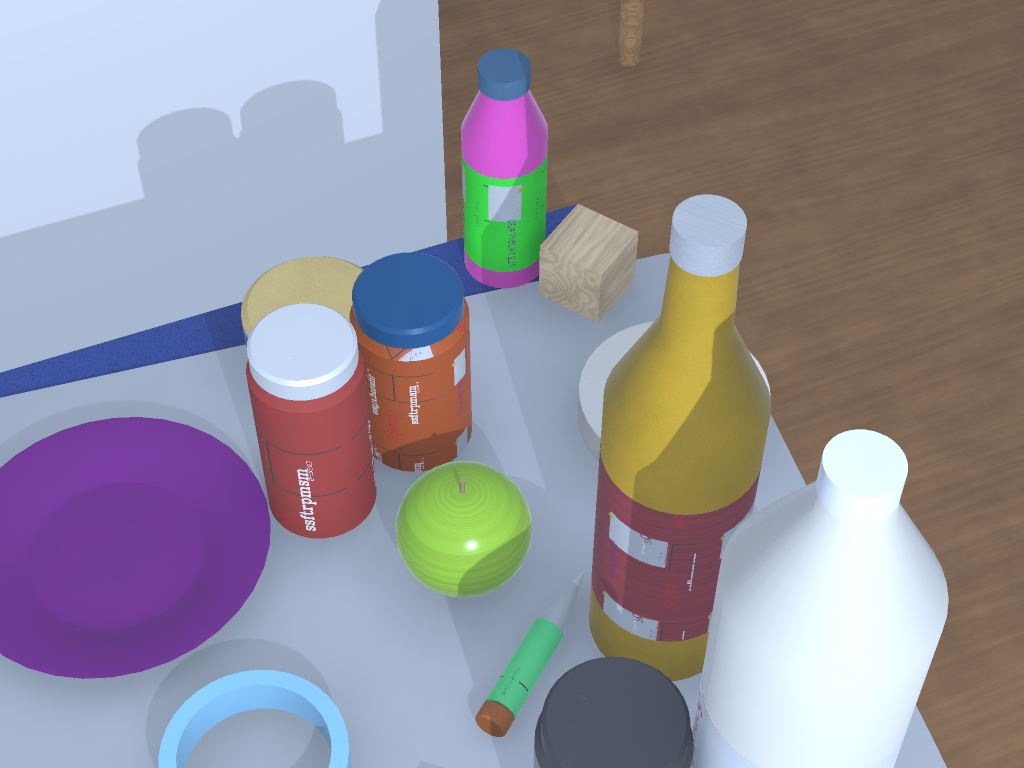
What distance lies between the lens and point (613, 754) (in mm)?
744

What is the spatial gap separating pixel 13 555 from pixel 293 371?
209 millimetres

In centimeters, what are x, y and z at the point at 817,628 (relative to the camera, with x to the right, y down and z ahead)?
(11.2, 9.0, 64.5)

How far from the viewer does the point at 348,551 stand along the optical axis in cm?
96.9

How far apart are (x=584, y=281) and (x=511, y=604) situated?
21.5 centimetres

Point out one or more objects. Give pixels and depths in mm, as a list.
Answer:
- bottle [822,622]: 644 mm
- marker [526,665]: 904 mm

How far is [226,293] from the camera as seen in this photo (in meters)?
1.496

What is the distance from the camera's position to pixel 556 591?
95.3 centimetres

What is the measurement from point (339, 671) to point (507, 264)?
0.940 feet

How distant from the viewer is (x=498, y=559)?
91.0cm

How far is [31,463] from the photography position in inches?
38.94

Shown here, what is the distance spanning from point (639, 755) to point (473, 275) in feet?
1.400

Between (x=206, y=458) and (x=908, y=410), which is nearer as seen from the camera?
(x=206, y=458)

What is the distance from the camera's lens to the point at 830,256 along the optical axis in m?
2.053

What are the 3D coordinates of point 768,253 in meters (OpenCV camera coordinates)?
(0.299, -0.152, 2.056)

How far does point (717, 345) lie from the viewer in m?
0.748

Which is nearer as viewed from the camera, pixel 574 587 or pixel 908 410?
pixel 574 587
